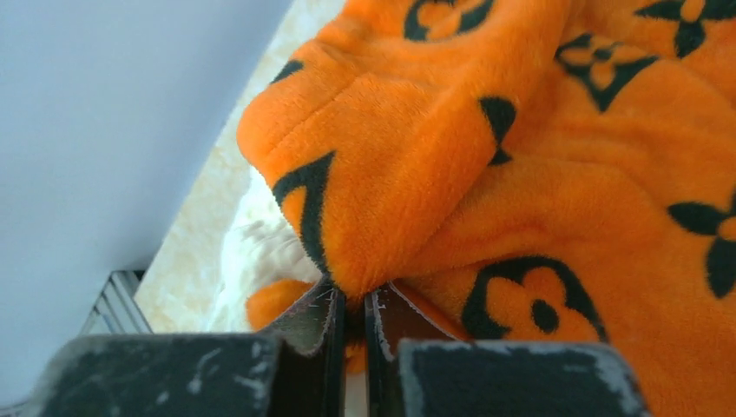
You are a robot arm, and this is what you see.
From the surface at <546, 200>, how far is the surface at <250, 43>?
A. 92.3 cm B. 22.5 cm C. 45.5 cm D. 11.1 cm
C
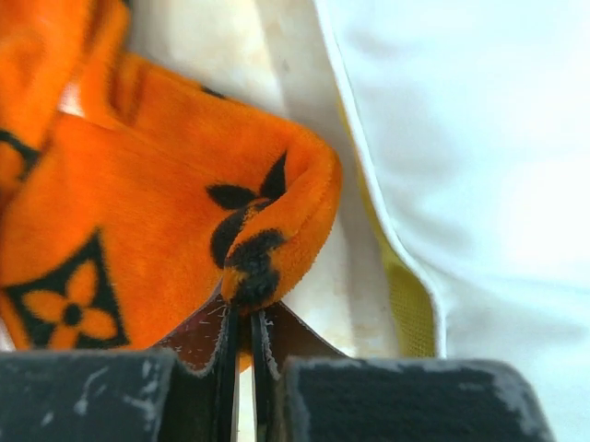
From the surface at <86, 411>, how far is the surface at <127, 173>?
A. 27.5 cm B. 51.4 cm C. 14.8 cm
C
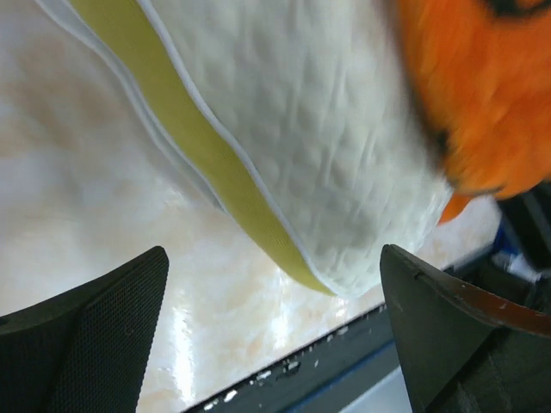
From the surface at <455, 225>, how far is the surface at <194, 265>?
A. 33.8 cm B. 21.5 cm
A
